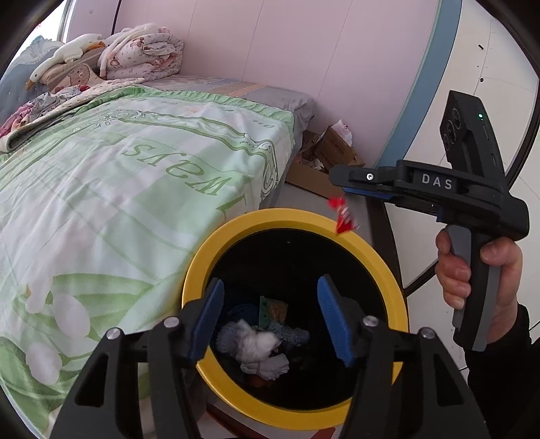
Input: So how much further back is pixel <379, 134> than pixel <385, 181>, then?
Output: Approximately 1.17 m.
Input: Order pixel <353, 130> and pixel <114, 212> by distance to the camera: which is closest?
Output: Pixel <114, 212>.
Input: Give the 3D distance separating pixel <302, 68> and pixel <353, 130>.
Output: Approximately 0.61 m.
Input: the depth at pixel <175, 76>?
Output: Approximately 1.18 m.
Input: Measure pixel <177, 235> to pixel <175, 76>, straight line.
Output: Approximately 1.68 m.
Input: Does pixel <177, 235> lie farther from the camera than pixel <302, 68>?
Output: No.
Input: How far is it from pixel <385, 181> over to pixel <114, 212>?
Output: Approximately 0.29 m.
